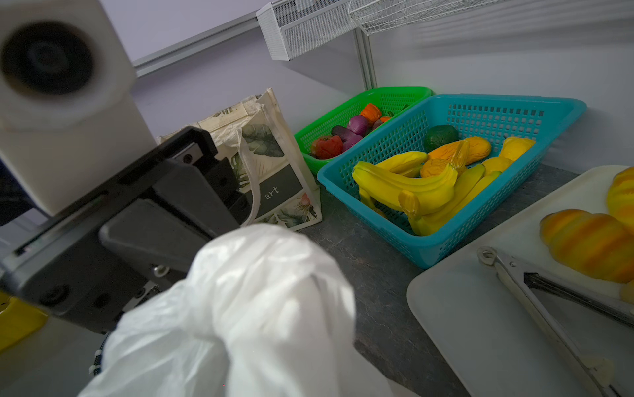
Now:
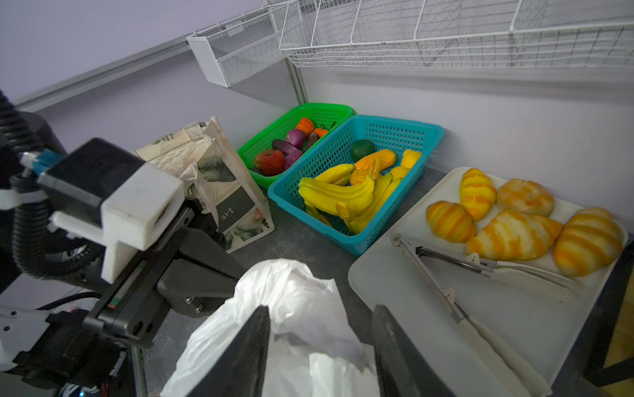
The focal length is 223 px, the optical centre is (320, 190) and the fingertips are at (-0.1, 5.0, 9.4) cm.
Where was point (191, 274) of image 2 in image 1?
[155, 225]
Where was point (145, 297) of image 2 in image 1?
[72, 245]
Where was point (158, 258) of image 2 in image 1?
[121, 194]
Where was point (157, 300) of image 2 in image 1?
[105, 258]
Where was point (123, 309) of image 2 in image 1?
[34, 257]
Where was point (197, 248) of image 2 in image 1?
[179, 190]
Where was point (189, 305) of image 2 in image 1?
[161, 279]
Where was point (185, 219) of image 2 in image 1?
[185, 156]
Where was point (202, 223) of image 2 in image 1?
[212, 169]
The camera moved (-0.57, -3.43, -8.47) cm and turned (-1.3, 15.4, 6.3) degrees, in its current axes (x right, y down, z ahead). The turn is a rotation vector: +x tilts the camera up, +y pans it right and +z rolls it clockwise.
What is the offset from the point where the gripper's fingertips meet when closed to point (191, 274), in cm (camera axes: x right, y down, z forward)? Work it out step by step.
In image 1: (155, 225)
Lens distortion: small
Without the rotation = (155, 225) rotated by (1.3, -15.4, -6.3) degrees = (44, 256)
Parallax in x = 44 - 191 = -147 px
Pixels from centre = 44 - 320 = -276 px
Depth = (focal length · move right - pixels from centre · move ahead) / parallax = (223 · (-0.57) - (-276) · (-8.47)) / (-147) = (-127.11 - 2337.72) / (-147) = -2464.83 / (-147) = 16.8 cm
Right of the camera ≈ -9.8 cm
Down from the camera ≈ 5.9 cm
Offset = (right, down, depth) - fingertips = (-9.8, 5.9, 16.8) - (-0.1, 5.0, 9.4) = (-9.7, 0.9, 7.4) cm
Between the fingers? no
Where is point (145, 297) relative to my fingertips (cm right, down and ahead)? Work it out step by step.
In image 1: (72, 245)
Lens distortion: small
Without the rotation = (72, 245) rotated by (1.3, -15.4, -6.3) degrees = (-108, 309)
Parallax in x = -108 - 145 = -253 px
Pixels from centre = -108 - 320 = -428 px
Depth = (focal length · move right - pixels from centre · move ahead) / parallax = (223 · (-0.57) - (-428) · (-8.47)) / (-253) = (-127.11 - 3625.16) / (-253) = -3752.27 / (-253) = 14.8 cm
Right of the camera ≈ -11.6 cm
Down from the camera ≈ 6.7 cm
Offset = (right, down, depth) - fingertips = (-11.6, 6.7, 14.8) - (-0.1, 5.0, 9.4) = (-11.5, 1.7, 5.4) cm
Between the fingers? no
